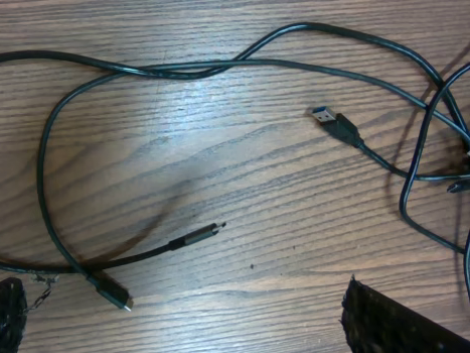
The planar move that aligns the end effector with the small plug seen at (336, 125) is eleven centimetres right and zero centimetres up.
Depth-wise, along the approach, the small plug seen at (336, 125) lies in front of the fingers by sixteen centimetres.
